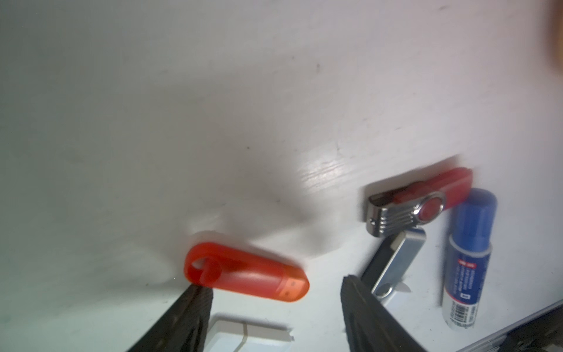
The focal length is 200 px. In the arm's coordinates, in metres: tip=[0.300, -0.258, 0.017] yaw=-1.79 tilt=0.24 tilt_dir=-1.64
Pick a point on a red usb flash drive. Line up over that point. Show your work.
Red usb flash drive: pixel (243, 271)
Where the gripper would land: (279, 283)
Error right in the picture ~ -0.016 m
Error up in the picture ~ 0.012 m
Picture right, in the arm's axes = (cos(yaw), sin(yaw)) = (cos(-1.79), sin(-1.79)) = (-0.217, -0.976)
Picture up, in the arm's axes = (-sin(yaw), cos(yaw)) = (0.976, -0.217)
Move = error right * picture right + error up * picture up = -0.016 * (-0.217, -0.976) + 0.012 * (0.976, -0.217) = (0.015, 0.013) m
Goal = tip + move = (0.300, -0.258) + (0.015, 0.013) = (0.315, -0.245) m
Length of the move = sqrt(0.015**2 + 0.013**2) = 0.01985 m
Lined up before moving (within 0.02 m)? 0.01985 < 0.02, so yes
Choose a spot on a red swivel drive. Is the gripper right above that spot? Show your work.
Red swivel drive: pixel (420, 204)
Where the gripper would land: (279, 283)
Error right in the picture ~ 0.067 m
Error up in the picture ~ 0.034 m
Picture right, in the arm's axes = (cos(yaw), sin(yaw)) = (cos(-1.79), sin(-1.79)) = (-0.217, -0.976)
Picture up, in the arm's axes = (-sin(yaw), cos(yaw)) = (0.976, -0.217)
Move = error right * picture right + error up * picture up = 0.067 * (-0.217, -0.976) + 0.034 * (0.976, -0.217) = (0.019, -0.073) m
Goal = tip + move = (0.300, -0.258) + (0.019, -0.073) = (0.319, -0.331) m
Length of the move = sqrt(0.019**2 + (-0.073)**2) = 0.075 m
Lined up (within 0.02 m)? 0.075 >= 0.02, so no
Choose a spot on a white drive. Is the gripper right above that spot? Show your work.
White drive: pixel (249, 338)
Where the gripper would land: (279, 283)
Error right in the picture ~ -0.017 m
Error up in the picture ~ -0.042 m
Picture right, in the arm's axes = (cos(yaw), sin(yaw)) = (cos(-1.79), sin(-1.79)) = (-0.217, -0.976)
Picture up, in the arm's axes = (-sin(yaw), cos(yaw)) = (0.976, -0.217)
Move = error right * picture right + error up * picture up = -0.017 * (-0.217, -0.976) + (-0.042) * (0.976, -0.217) = (-0.037, 0.026) m
Goal = tip + move = (0.300, -0.258) + (-0.037, 0.026) = (0.263, -0.232) m
Length of the move = sqrt((-0.037)**2 + 0.026**2) = 0.045 m
Lined up (within 0.02 m)? 0.045 >= 0.02, so no
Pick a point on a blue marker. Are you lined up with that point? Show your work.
Blue marker: pixel (469, 252)
Where the gripper would land: (279, 283)
Error right in the picture ~ 0.113 m
Error up in the picture ~ -0.002 m
Picture right, in the arm's axes = (cos(yaw), sin(yaw)) = (cos(-1.79), sin(-1.79)) = (-0.217, -0.976)
Picture up, in the arm's axes = (-sin(yaw), cos(yaw)) = (0.976, -0.217)
Move = error right * picture right + error up * picture up = 0.113 * (-0.217, -0.976) + (-0.002) * (0.976, -0.217) = (-0.026, -0.110) m
Goal = tip + move = (0.300, -0.258) + (-0.026, -0.110) = (0.274, -0.368) m
Length of the move = sqrt((-0.026)**2 + (-0.110)**2) = 0.113 m
Lined up (within 0.02 m)? 0.113 >= 0.02, so no
